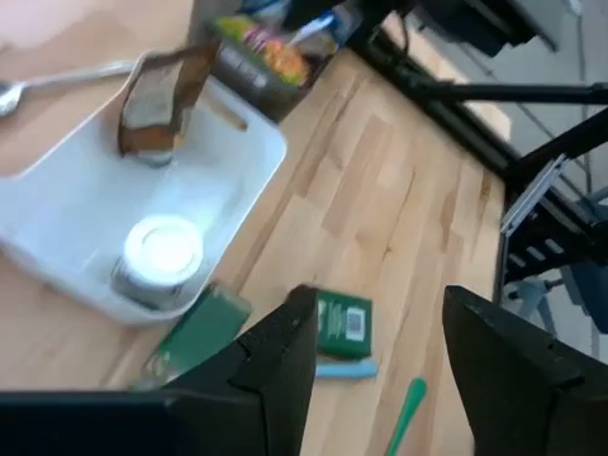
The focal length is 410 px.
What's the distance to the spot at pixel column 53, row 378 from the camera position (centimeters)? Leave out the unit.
29.9
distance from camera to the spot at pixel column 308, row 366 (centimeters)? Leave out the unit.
8.8
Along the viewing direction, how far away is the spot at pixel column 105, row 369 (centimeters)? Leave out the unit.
31.5
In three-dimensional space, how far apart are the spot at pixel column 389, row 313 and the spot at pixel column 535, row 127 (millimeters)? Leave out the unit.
2787
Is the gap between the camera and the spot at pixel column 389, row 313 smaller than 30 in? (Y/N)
Y.
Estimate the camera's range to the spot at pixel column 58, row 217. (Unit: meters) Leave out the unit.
0.338
